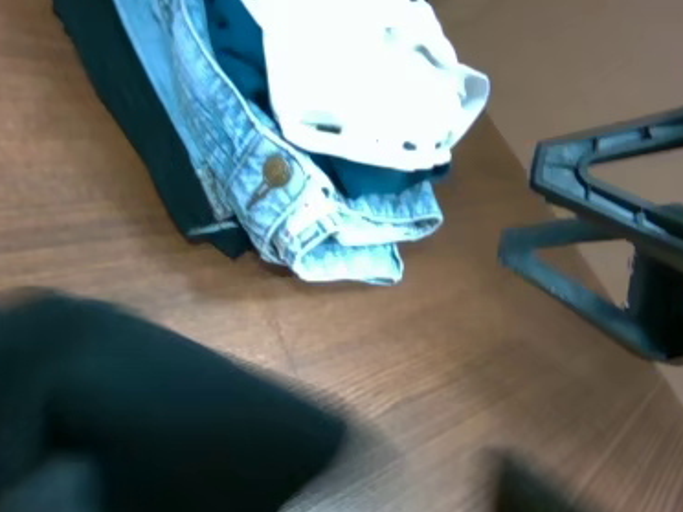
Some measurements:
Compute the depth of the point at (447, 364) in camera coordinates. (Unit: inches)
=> The point at (447, 364) appears at a camera distance of 17.5 inches.
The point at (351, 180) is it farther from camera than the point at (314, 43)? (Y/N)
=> Y.
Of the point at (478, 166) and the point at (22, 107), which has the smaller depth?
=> The point at (478, 166) and the point at (22, 107) differ in depth, and the closer of them is the point at (22, 107).
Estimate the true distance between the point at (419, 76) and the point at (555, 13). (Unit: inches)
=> The 3D distance between the point at (419, 76) and the point at (555, 13) comes to 17.7 inches.
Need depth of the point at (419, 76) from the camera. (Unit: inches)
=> Seen from the camera, the point at (419, 76) lies at a depth of 14.1 inches.
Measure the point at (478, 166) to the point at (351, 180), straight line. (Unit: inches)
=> Measured in 3D, the distance from the point at (478, 166) to the point at (351, 180) is 13.1 inches.
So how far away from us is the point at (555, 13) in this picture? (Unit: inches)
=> The depth at the point at (555, 13) is 28.3 inches.
